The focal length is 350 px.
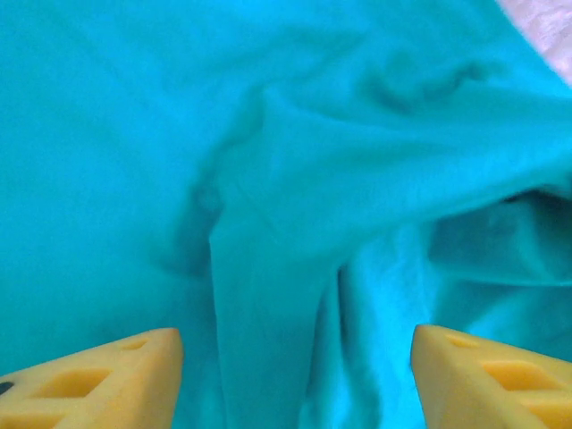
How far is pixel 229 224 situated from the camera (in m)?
0.142

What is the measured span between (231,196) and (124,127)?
5.6 centimetres

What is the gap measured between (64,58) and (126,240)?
0.277 feet

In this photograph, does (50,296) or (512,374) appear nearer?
(512,374)

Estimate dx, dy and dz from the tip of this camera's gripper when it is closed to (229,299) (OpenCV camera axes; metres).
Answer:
(-0.024, -0.003, 0.040)

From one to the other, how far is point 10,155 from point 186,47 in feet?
0.285

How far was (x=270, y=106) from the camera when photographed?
0.160 m

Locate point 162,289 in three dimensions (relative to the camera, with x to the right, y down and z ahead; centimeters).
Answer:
(-5.0, 2.9, 13.8)

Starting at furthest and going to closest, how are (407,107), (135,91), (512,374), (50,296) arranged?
(407,107), (135,91), (50,296), (512,374)

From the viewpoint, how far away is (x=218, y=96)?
0.162m

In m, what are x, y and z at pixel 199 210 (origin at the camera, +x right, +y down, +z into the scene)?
(-0.039, -0.002, 0.150)

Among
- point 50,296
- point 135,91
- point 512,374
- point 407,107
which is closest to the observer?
point 512,374

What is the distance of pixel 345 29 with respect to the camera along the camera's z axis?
18.5 cm

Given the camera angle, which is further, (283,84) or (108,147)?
(283,84)

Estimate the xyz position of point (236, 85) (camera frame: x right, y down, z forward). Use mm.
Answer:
(-25, -61, 165)

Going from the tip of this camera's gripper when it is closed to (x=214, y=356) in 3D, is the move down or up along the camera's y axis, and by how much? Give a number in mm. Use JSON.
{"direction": "down", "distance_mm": 20}

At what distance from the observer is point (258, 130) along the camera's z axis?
0.526 ft

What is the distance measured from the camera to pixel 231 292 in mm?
133

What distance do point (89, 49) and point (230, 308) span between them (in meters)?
0.129

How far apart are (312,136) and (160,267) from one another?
0.276ft

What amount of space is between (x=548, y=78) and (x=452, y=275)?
0.145 metres

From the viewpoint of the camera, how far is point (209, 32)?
0.167 metres

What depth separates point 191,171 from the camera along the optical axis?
0.153 meters

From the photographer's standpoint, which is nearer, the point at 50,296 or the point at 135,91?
the point at 50,296

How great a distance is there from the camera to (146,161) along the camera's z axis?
0.148 m

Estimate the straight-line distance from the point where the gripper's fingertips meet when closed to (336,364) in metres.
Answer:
0.048

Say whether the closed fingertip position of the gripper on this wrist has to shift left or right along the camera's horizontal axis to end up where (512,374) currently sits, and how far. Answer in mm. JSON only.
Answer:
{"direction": "right", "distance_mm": 44}
